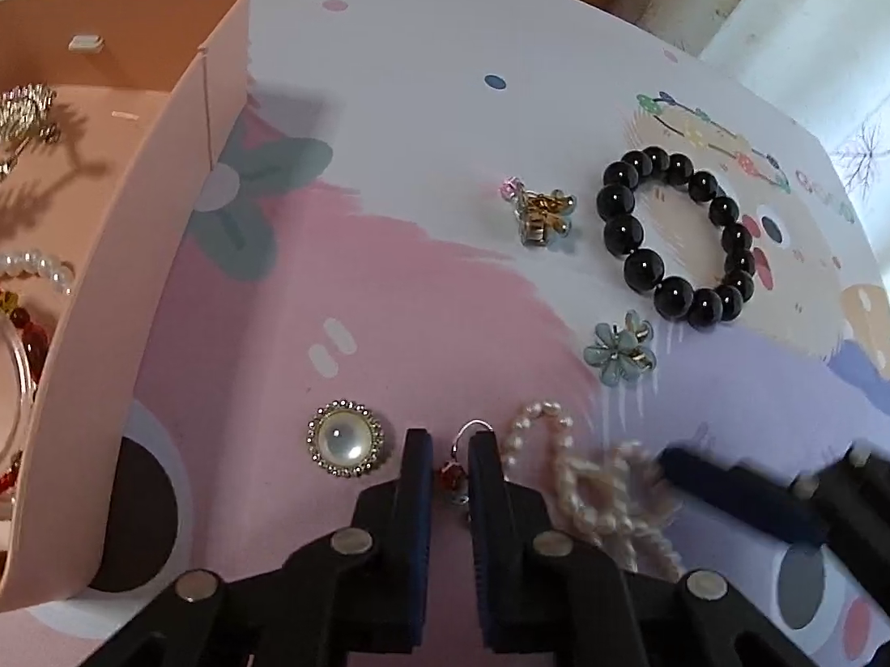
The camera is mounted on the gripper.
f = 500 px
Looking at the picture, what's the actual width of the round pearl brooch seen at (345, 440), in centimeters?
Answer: Width-wise, the round pearl brooch seen at (345, 440) comes in at 2.1 centimeters.
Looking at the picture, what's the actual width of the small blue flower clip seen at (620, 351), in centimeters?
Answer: Width-wise, the small blue flower clip seen at (620, 351) comes in at 2.1 centimeters.
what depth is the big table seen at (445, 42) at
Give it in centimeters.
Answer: From where the picture was taken, the big table seen at (445, 42) is about 21.5 centimeters away.
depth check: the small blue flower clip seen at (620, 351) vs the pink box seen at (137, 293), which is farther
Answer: Given the small blue flower clip seen at (620, 351) and the pink box seen at (137, 293), the farther one from the lens is the small blue flower clip.
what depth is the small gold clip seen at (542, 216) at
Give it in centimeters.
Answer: The range from the camera to the small gold clip seen at (542, 216) is 16.2 centimeters.
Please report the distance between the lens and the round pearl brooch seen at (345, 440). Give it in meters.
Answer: The distance between the lens and the round pearl brooch seen at (345, 440) is 0.126 meters.
